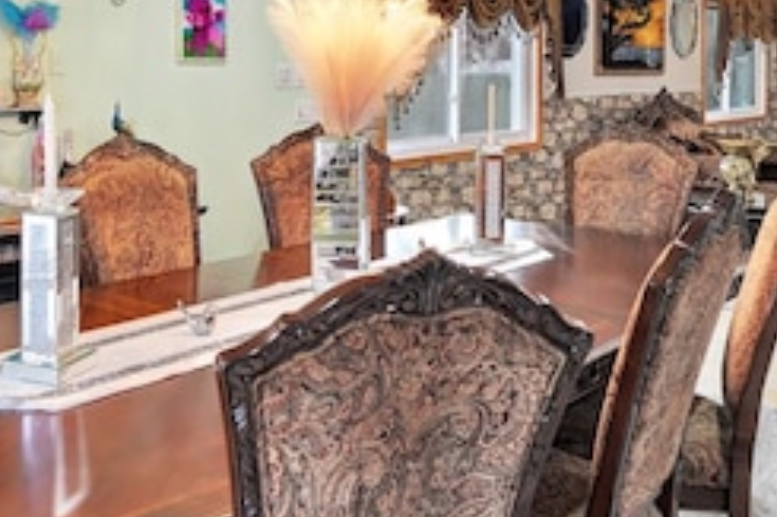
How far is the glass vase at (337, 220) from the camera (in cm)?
259.8
